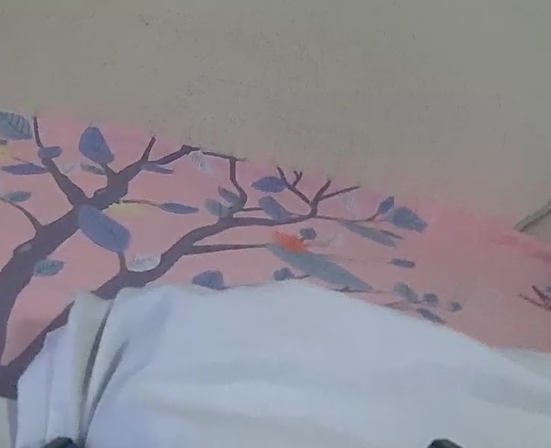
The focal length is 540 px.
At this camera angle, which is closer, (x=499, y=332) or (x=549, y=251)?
(x=499, y=332)

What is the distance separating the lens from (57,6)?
0.37m

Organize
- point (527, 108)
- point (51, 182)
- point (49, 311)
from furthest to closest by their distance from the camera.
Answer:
point (527, 108) > point (51, 182) > point (49, 311)

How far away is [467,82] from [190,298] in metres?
0.39

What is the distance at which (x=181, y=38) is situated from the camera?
15.86 inches

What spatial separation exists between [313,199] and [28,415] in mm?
349

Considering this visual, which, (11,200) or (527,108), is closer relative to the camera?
(11,200)

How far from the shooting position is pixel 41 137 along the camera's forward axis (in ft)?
1.28

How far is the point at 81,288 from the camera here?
0.23 m

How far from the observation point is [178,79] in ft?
1.37

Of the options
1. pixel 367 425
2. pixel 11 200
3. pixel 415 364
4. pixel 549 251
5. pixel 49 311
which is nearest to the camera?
pixel 367 425

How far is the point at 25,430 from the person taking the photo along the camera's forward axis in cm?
13.4

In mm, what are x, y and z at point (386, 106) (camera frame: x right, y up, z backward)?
(96, 105, -463)

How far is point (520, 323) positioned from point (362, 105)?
22.2 centimetres

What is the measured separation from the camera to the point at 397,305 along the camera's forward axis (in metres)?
0.33

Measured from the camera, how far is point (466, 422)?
0.17 meters

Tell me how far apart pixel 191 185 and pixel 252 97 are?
3.78 inches

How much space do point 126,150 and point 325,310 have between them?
288 millimetres

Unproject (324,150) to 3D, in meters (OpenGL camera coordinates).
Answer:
(0.042, 0.064, -0.471)

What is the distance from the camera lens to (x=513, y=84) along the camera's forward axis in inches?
18.60

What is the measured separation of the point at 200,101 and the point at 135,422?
0.33 m

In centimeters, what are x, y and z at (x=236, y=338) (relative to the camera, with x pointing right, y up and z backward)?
(-1.2, -3.5, -16.6)

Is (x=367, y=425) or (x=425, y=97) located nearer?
(x=367, y=425)
